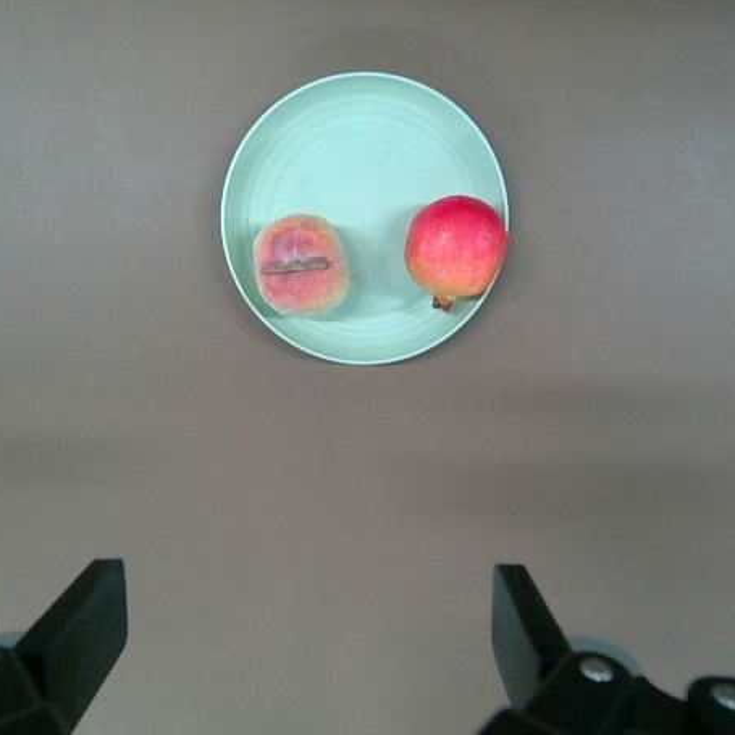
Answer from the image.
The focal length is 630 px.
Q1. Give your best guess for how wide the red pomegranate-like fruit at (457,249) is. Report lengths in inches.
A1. 2.9

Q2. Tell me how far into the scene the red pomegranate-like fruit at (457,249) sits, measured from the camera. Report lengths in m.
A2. 0.450

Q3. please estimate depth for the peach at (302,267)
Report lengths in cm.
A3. 44.0

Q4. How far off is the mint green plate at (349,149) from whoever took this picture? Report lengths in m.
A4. 0.500

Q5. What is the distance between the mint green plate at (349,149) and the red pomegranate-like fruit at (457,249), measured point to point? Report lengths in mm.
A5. 128

